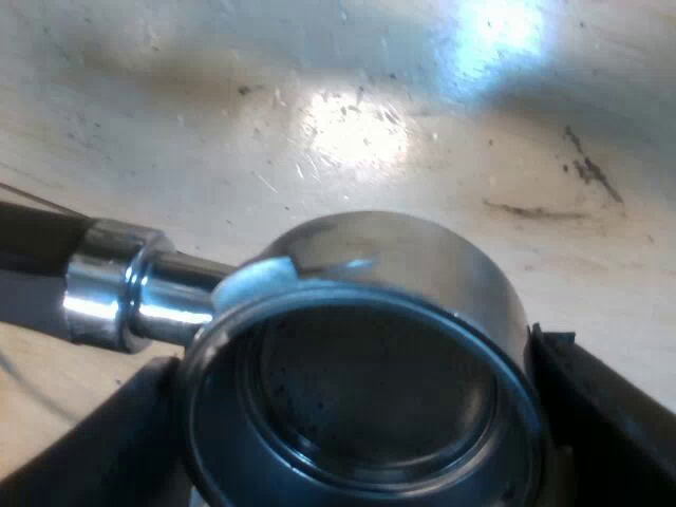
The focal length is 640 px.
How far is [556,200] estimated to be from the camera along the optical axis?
0.231 m

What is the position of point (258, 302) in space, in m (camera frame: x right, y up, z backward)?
(-0.013, -0.005, -0.092)

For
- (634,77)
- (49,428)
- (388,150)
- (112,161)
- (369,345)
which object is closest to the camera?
(369,345)

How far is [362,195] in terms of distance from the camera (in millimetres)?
255

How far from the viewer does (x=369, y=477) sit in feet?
0.407

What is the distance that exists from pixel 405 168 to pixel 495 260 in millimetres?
49

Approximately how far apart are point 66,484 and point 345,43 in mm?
197

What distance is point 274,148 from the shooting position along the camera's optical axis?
26.0cm

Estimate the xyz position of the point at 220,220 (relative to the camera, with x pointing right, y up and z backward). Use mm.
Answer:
(-56, 20, -282)

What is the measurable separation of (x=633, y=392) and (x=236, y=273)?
6.1 centimetres

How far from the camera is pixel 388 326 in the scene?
0.119 m

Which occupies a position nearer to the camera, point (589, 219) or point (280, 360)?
point (280, 360)

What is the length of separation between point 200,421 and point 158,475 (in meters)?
0.013

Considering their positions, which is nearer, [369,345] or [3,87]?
[369,345]

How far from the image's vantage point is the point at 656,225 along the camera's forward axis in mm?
223

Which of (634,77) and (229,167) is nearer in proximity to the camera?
(634,77)

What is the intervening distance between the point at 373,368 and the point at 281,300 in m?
0.038

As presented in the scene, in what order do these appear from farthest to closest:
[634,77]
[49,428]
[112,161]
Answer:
[49,428], [112,161], [634,77]

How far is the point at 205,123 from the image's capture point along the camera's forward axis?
26.7 cm

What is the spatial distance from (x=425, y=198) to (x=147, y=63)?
126 mm

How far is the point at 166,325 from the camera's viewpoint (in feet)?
0.407

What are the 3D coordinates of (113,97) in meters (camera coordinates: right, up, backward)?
(-0.100, 0.071, -0.277)

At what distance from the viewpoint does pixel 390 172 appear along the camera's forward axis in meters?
0.248
